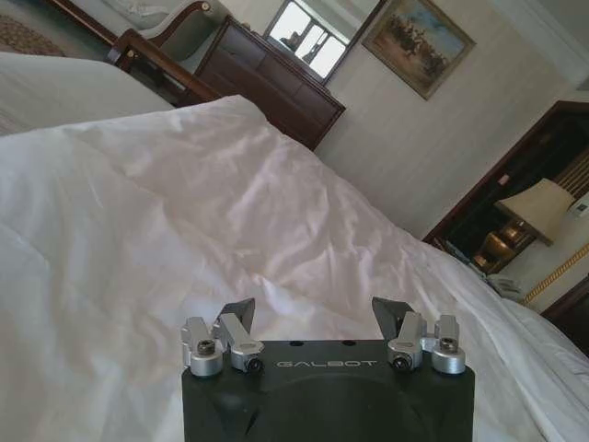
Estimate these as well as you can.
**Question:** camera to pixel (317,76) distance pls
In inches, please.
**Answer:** 130.4 inches

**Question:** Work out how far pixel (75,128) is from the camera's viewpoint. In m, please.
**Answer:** 0.476 meters

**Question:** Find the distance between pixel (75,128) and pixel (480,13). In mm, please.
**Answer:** 3659 millimeters

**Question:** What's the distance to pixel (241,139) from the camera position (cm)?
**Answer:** 104.7 centimeters

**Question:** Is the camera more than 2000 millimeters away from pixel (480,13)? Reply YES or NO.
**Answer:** YES

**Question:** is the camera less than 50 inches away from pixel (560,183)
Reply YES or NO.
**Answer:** NO

